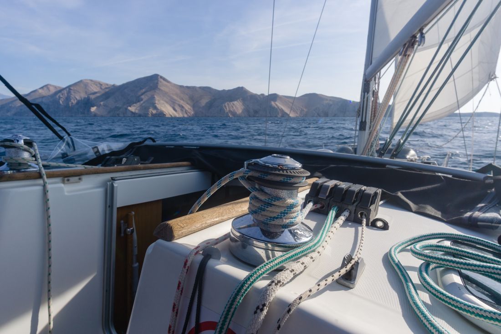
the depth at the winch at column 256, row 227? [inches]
Looks like 22 inches.
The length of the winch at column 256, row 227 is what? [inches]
I make the winch at column 256, row 227 about 7 inches.
